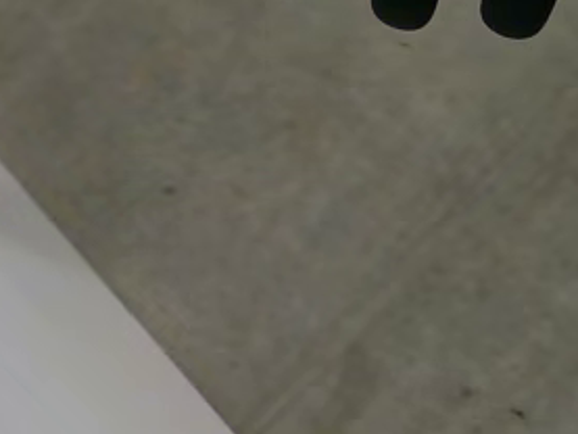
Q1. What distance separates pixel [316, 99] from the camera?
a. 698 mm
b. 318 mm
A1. a. 698 mm

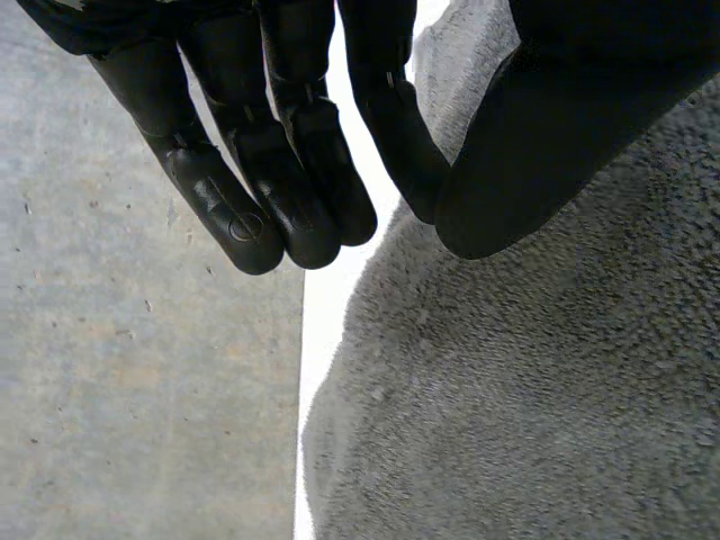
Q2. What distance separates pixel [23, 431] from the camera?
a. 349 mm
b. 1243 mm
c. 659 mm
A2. a. 349 mm

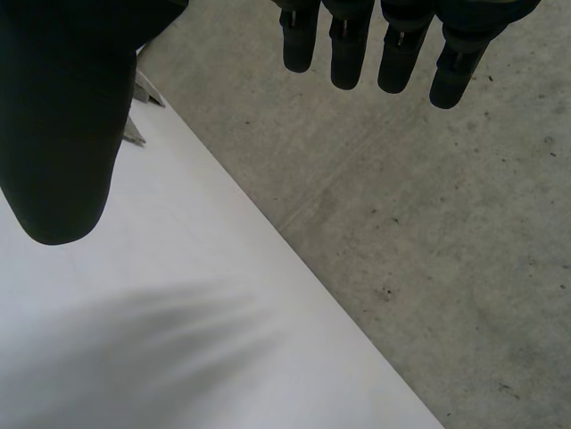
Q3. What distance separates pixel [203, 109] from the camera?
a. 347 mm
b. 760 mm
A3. b. 760 mm

